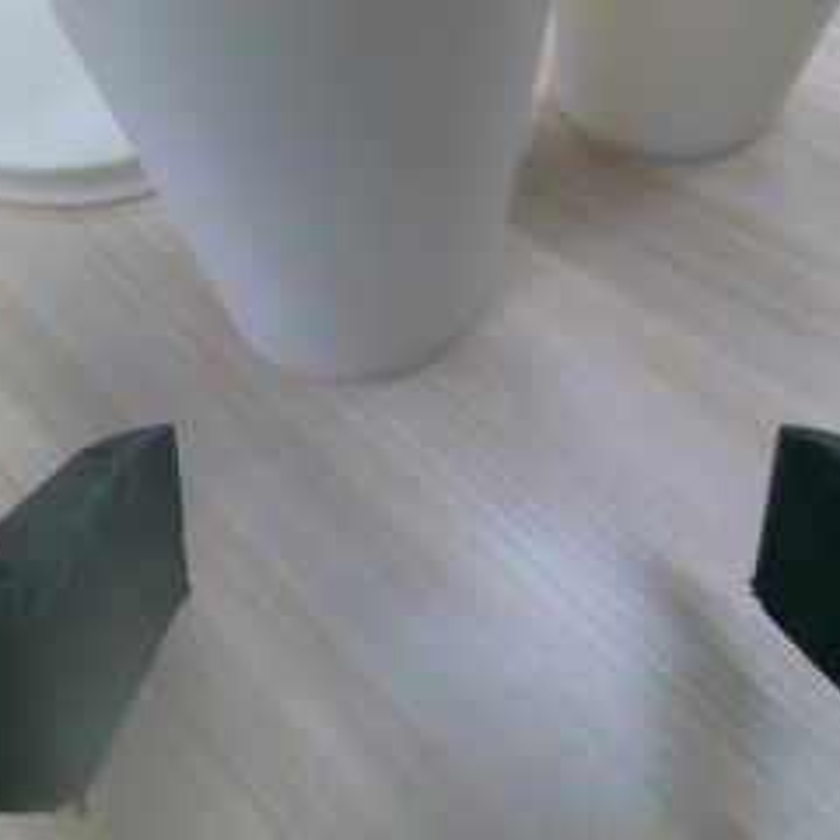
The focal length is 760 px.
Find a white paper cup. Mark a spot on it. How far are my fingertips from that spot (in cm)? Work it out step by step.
Where the fingertips would meet: pixel (464, 463), depth ~ 11.2 cm
White paper cup: pixel (677, 71), depth ~ 15.2 cm
Forward = object depth - fingertip depth = 15.2 - 11.2 = 4.0 cm
Right of the fingertips ~ 4.6 cm
Down from the fingertips ~ -7.6 cm
Total distance = sqrt(forward**2 + right**2 + down**2) = sqrt(4.0**2 + 4.6**2 + (-7.6)**2) = 9.7 cm
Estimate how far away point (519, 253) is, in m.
0.159
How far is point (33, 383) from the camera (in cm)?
14.7
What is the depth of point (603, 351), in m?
0.145
